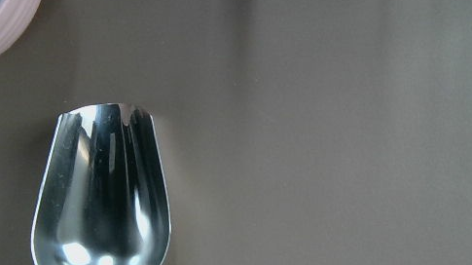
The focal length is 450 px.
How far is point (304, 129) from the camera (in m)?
0.360
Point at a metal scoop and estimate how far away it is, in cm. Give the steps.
Position in the image: (102, 217)
Edges: (32, 235), (162, 262)
Size in the image = sqrt((162 - 32)^2 + (262 - 235)^2) = 133 px
Actual size ≈ 9.5 cm
Depth = focal length * actual size / size in the image = 450 * 9.5 / 133 = 32.1 cm
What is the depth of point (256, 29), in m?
0.359
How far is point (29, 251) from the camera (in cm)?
35.3
